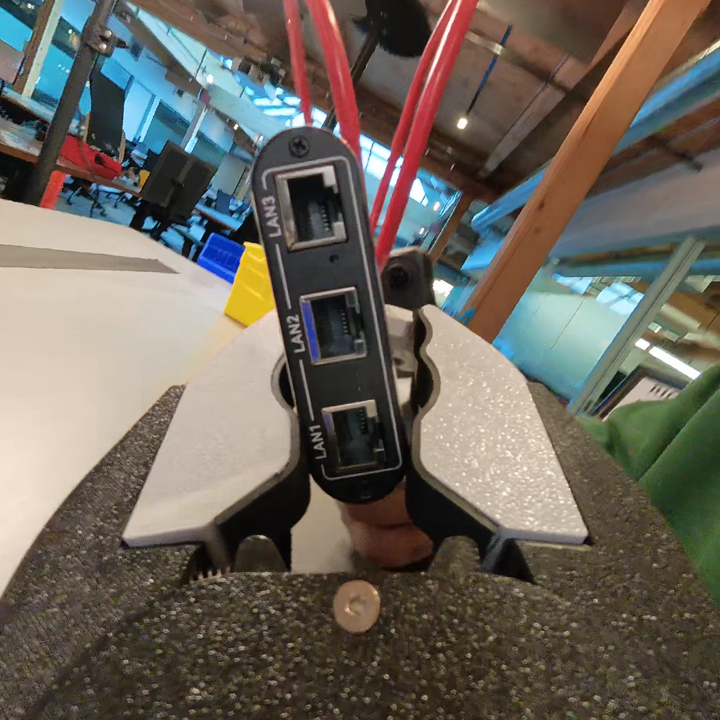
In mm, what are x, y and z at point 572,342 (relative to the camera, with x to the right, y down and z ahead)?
(2034, -192, 3728)

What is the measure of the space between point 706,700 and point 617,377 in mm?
4138

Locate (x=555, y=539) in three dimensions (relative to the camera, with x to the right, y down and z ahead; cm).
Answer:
(3.1, 2.8, 6.3)

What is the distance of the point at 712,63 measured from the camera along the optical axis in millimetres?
1765

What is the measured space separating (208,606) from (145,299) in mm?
459

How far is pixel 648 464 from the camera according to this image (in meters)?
0.33

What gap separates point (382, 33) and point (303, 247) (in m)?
1.88

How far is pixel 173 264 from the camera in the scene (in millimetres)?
648

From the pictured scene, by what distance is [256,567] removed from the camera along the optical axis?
59 millimetres

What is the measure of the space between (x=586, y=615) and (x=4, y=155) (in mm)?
2392

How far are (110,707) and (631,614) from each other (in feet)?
0.21

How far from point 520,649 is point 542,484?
0.03m

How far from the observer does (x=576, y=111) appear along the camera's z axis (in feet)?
11.88

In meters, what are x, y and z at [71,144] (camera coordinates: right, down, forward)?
(-1.491, -1.126, 1.951)

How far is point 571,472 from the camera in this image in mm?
73

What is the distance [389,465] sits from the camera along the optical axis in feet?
0.30

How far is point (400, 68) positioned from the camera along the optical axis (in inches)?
182.91

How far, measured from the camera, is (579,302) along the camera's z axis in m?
4.00
